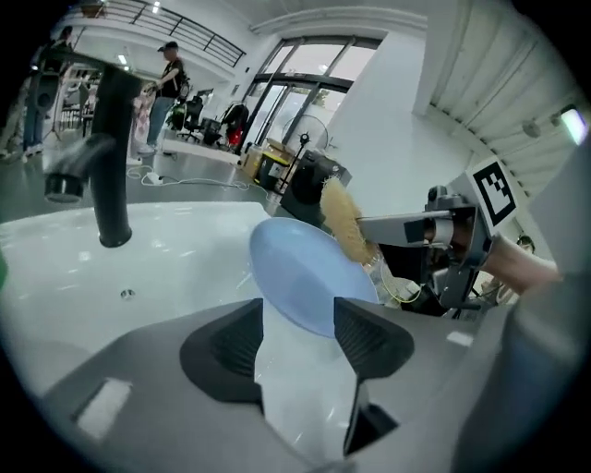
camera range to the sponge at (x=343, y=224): 0.14 m
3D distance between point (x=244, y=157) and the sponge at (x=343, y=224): 2.89 m
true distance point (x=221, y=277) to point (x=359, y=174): 2.34 m
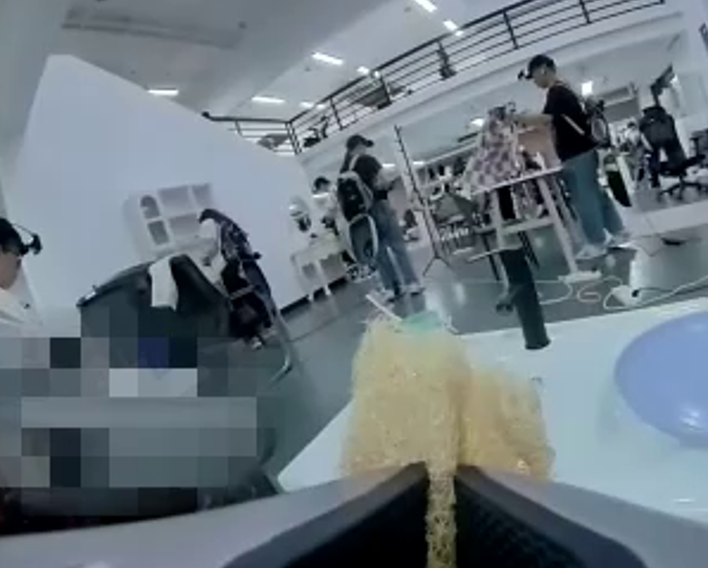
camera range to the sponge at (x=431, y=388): 0.11 m
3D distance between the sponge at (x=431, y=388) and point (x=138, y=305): 2.58 m
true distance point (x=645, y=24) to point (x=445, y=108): 3.52 m
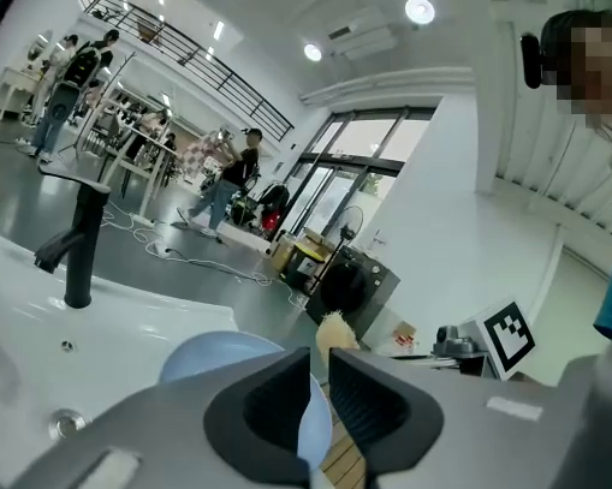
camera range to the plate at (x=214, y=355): 0.24 m
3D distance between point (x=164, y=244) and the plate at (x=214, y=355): 1.58 m
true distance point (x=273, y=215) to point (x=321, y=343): 4.21 m
